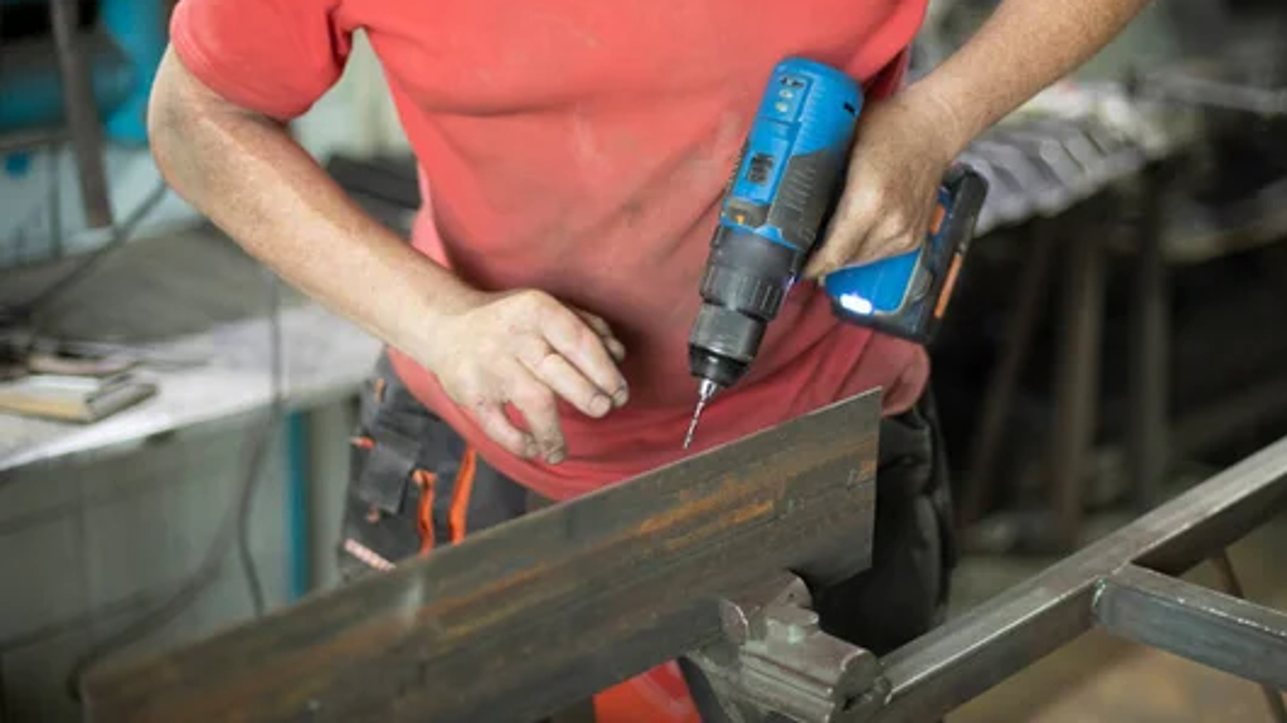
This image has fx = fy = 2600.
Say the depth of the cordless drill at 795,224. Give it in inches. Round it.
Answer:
~61 in
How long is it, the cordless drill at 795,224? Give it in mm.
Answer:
~235 mm
